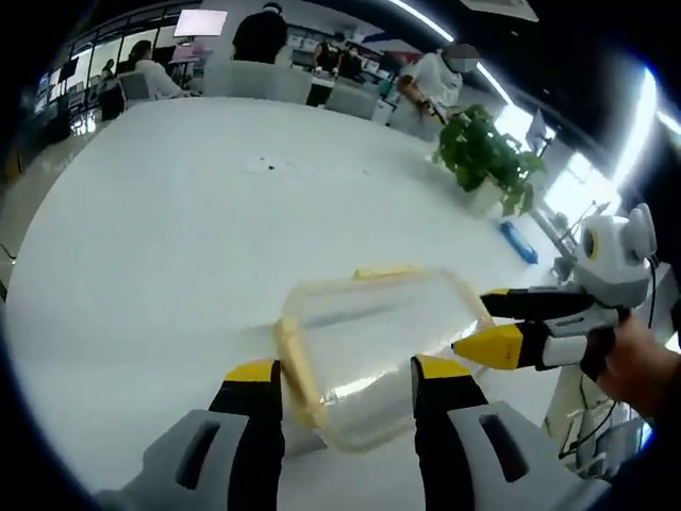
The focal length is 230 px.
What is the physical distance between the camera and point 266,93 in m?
0.676

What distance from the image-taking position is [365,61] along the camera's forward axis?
9.856ft

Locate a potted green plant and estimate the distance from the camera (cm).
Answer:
(484, 160), 47.9 cm

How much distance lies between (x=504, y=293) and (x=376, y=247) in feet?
0.576

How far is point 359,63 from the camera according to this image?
9.558ft

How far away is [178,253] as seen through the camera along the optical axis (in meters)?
0.184

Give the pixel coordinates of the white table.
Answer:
[192, 224]

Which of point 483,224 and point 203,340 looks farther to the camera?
point 483,224

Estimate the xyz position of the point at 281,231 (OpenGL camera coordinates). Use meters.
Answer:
(-0.079, 0.028, -0.259)

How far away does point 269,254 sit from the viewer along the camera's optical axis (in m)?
0.230

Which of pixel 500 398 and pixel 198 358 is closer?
pixel 198 358

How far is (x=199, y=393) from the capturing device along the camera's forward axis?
0.117m

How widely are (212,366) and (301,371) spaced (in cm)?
8.8

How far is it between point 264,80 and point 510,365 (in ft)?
3.316

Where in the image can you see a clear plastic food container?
(372, 346)

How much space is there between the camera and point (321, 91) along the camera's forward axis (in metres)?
1.747

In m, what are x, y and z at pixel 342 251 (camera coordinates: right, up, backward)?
(-0.007, 0.004, -0.274)

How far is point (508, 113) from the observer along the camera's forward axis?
11.338ft

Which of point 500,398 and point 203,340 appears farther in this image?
point 500,398

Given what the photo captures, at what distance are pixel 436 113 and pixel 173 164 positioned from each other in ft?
4.168
